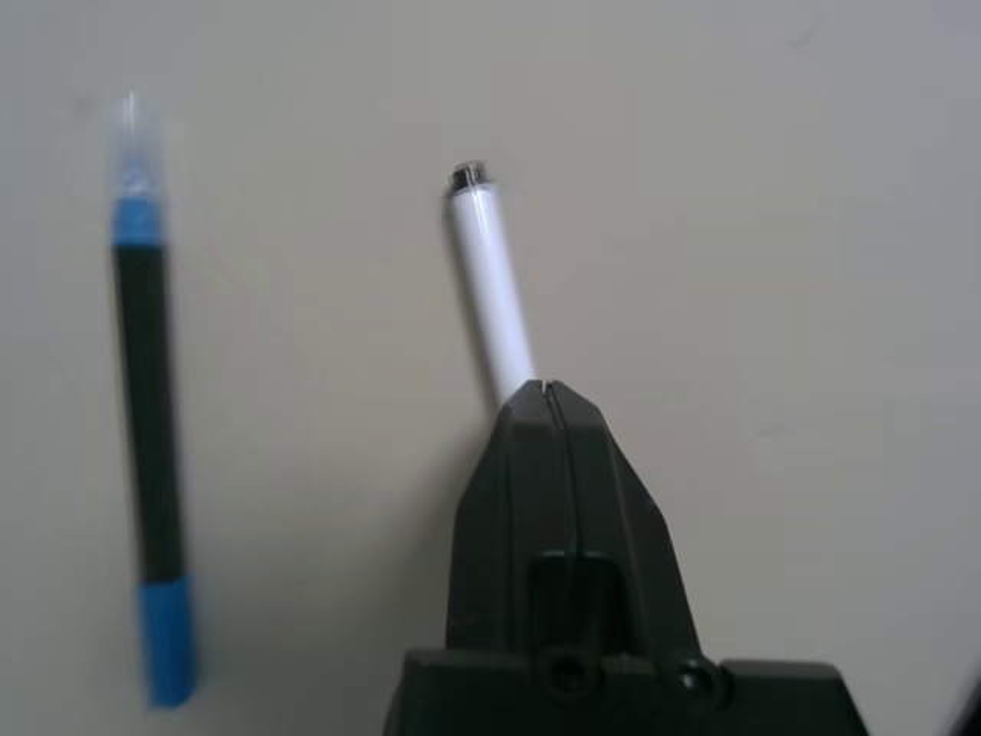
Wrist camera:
For someone standing across from the camera and looking straight back at it, is the white marker @ <498, 276> to the right or left of the blue-capped marker @ <147, 399>? Answer in JSON.
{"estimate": "left"}
To set a cup at the far left of the pair in the image, next to which object should it go, the blue-capped marker @ <147, 399> or the white marker @ <498, 276>? Answer in JSON.
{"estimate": "the blue-capped marker"}
